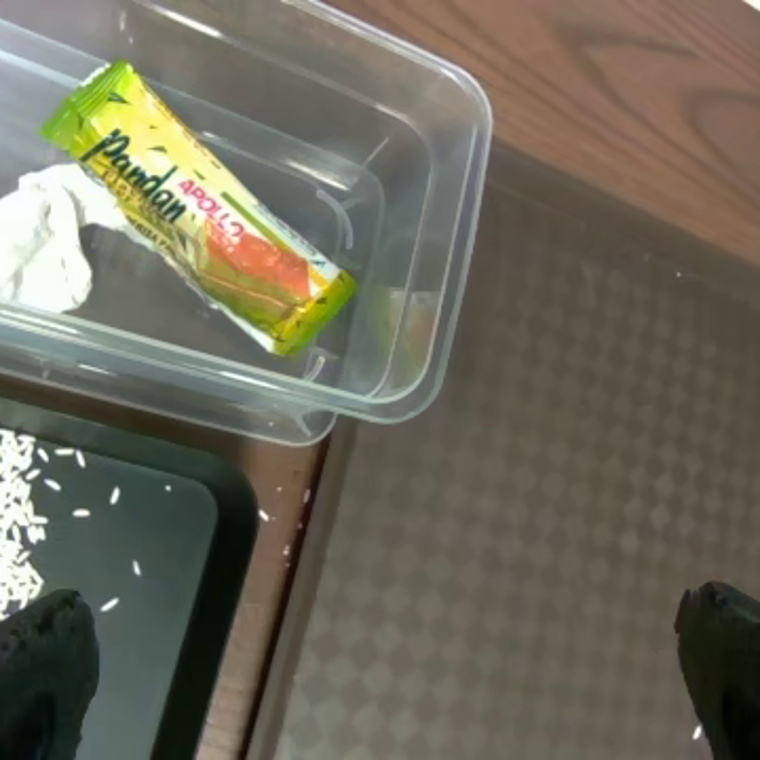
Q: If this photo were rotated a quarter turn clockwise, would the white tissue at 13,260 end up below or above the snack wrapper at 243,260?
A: Above.
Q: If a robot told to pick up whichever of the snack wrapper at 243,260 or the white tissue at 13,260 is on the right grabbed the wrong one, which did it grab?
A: The white tissue.
